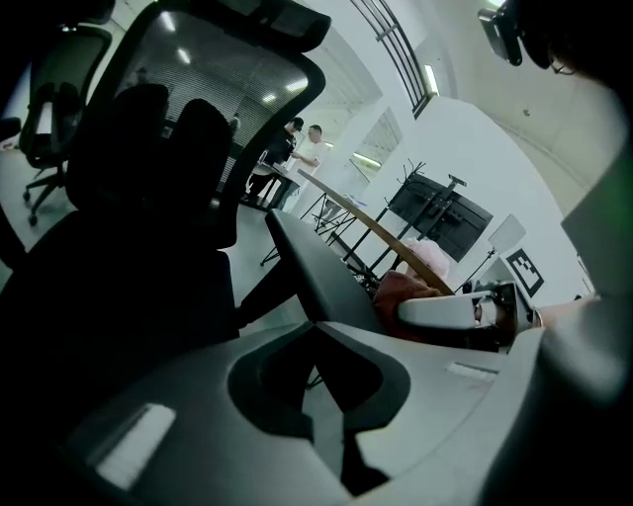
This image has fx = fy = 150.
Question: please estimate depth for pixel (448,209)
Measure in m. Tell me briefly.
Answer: Pixel (448,209) is at a depth of 1.318 meters.

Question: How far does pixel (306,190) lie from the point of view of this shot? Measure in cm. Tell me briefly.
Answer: From the viewpoint of this photo, pixel (306,190) is 214.3 centimeters away.

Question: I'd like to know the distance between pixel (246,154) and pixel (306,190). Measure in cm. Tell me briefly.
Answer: The straight-line distance between pixel (246,154) and pixel (306,190) is 197.8 centimeters.

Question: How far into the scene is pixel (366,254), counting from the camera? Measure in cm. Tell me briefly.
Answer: From the lens, pixel (366,254) is about 230.8 centimeters away.

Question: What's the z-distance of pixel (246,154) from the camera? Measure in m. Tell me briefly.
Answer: Pixel (246,154) has a depth from the camera of 0.282 meters.

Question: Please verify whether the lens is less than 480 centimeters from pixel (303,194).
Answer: yep

